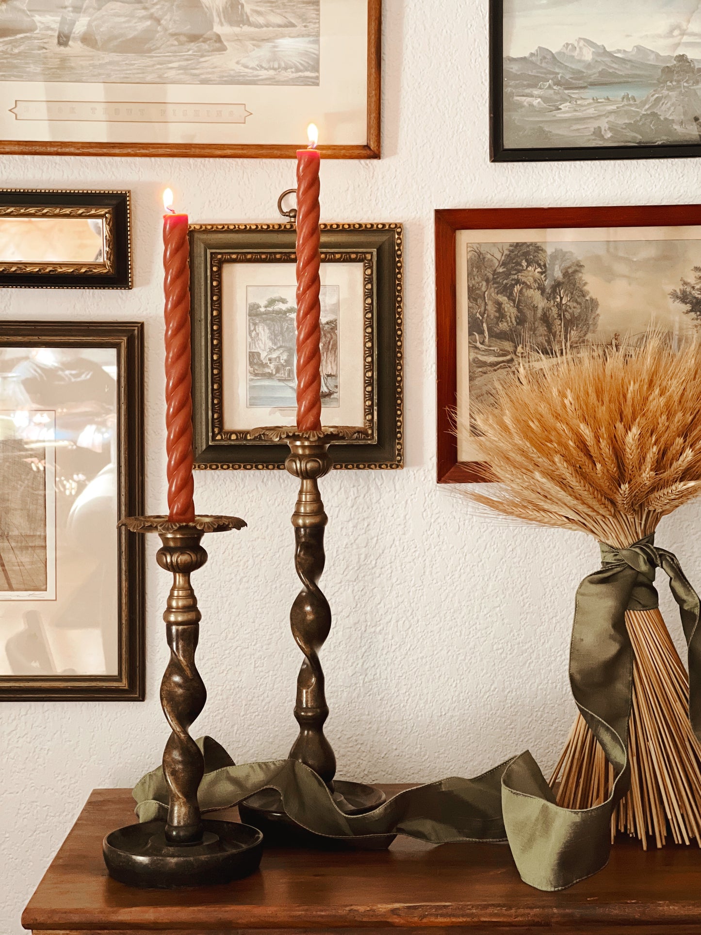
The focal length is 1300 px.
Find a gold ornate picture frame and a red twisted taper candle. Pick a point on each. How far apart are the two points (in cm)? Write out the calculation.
Gold ornate picture frame: at (268, 343), depth ≈ 113.9 cm
Red twisted taper candle: at (177, 369), depth ≈ 89.1 cm
Gap across the image ≈ 6.3 cm
Depth gap = 113.9 - 89.1 = 24.8 cm
Distance = sqrt(gap across the image^2 + depth gap^2) = sqrt(6.3^2 + 24.8^2) = 25.6 cm
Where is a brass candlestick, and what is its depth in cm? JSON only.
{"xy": [309, 643], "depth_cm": 99.3}
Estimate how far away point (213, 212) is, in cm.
113.6
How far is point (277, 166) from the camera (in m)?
1.14
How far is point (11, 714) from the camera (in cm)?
113.6
